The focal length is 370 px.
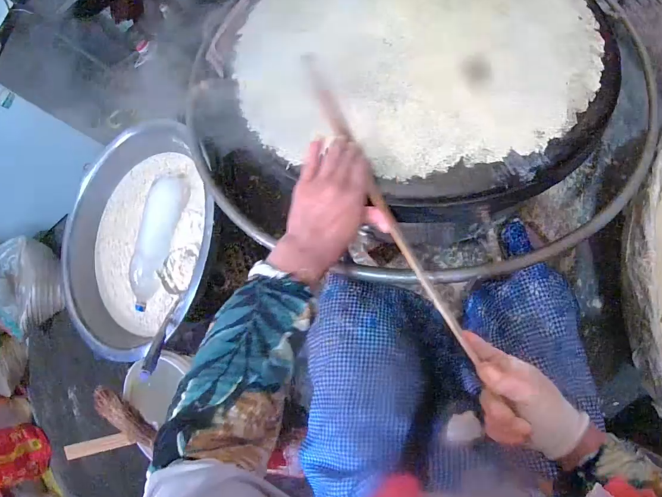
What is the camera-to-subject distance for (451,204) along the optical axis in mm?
421

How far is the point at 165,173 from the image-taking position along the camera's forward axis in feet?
2.712

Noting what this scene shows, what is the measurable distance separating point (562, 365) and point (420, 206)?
10.43 inches

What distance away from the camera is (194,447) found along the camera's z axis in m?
0.238

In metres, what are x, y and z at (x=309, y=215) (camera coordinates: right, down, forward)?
(-0.022, -0.034, 0.375)

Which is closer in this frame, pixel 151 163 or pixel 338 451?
pixel 338 451

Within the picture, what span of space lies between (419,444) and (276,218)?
0.336 m

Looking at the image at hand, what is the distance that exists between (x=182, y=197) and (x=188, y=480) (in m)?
0.716

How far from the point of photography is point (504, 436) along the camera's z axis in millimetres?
302

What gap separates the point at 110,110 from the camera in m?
0.969

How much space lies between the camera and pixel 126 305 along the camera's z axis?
795mm

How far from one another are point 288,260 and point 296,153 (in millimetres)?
177

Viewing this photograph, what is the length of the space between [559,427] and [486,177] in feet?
0.960

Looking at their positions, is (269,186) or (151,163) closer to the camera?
(269,186)

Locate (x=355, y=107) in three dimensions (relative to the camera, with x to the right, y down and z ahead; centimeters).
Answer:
(2.5, -18.6, 45.9)

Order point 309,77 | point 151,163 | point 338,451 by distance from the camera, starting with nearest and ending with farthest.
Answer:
point 338,451 → point 309,77 → point 151,163

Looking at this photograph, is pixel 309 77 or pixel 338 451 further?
pixel 309 77

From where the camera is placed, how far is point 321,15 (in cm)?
50.8

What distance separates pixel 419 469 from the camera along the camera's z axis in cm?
36.5

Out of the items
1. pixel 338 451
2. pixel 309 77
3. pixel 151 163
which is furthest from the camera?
pixel 151 163

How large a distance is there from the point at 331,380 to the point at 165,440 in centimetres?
29.3

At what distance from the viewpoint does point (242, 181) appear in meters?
0.504

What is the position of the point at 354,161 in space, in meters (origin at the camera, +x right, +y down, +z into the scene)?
(0.023, -0.098, 0.405)
